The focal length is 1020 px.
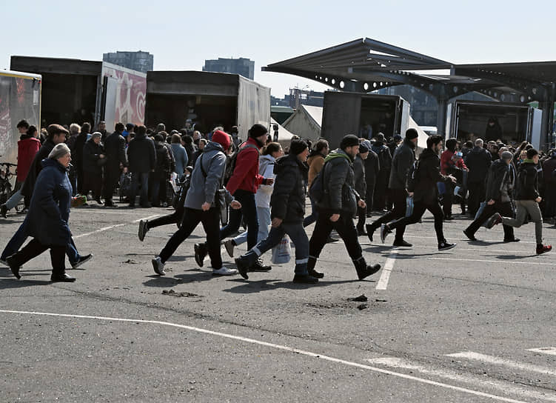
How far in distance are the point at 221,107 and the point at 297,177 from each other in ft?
69.3

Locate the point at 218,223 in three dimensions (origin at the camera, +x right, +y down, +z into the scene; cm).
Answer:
(-67, 24, 1136)

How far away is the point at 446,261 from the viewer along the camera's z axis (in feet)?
46.1

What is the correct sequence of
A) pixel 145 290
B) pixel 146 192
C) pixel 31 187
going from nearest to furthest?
1. pixel 145 290
2. pixel 31 187
3. pixel 146 192

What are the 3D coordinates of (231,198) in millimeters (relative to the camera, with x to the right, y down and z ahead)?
(-517, -29, 11266)

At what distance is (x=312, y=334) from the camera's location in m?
8.36

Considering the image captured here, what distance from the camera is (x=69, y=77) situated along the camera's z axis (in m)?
27.6

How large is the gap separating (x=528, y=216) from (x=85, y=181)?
9.22 metres

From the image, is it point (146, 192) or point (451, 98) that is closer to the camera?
point (146, 192)

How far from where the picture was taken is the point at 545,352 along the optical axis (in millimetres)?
7945

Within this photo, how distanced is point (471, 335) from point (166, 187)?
1451cm

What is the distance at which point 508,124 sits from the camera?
35.7m

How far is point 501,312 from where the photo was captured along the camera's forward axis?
980 cm

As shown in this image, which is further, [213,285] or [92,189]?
[92,189]

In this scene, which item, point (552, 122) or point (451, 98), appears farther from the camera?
point (451, 98)

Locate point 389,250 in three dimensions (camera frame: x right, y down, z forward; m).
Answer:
(1.68, 0.74, 15.27)

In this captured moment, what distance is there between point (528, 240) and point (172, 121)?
1588cm

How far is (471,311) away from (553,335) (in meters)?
1.17

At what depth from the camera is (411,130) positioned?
15.3 metres

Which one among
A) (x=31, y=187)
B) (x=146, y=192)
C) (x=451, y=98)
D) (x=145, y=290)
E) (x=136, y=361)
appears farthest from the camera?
(x=451, y=98)

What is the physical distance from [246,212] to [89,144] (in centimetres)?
1010

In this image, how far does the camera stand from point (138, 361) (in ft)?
23.6

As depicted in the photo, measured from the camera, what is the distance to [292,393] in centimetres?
641
